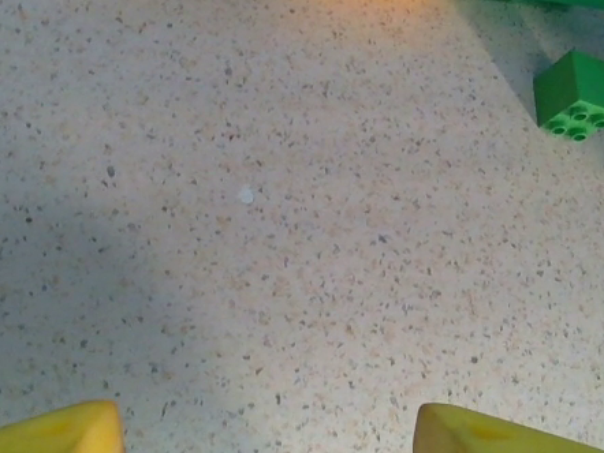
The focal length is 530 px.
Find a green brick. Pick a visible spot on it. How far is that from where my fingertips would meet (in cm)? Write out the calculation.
Where the fingertips would meet: at (266, 431), depth ≈ 9.3 cm
Green brick: at (577, 90), depth ≈ 30.9 cm
Forward = object depth − fingertip depth = 30.9 − 9.3 = 21.6 cm
Right of the fingertips ≈ 18.5 cm
Down from the fingertips ≈ -12.0 cm
Distance = √(forward² + right² + down²) = √(21.6² + 18.5² + (-12.0)²) = 30.9 cm
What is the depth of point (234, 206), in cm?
25.3
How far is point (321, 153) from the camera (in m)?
0.278
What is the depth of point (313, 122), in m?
0.284
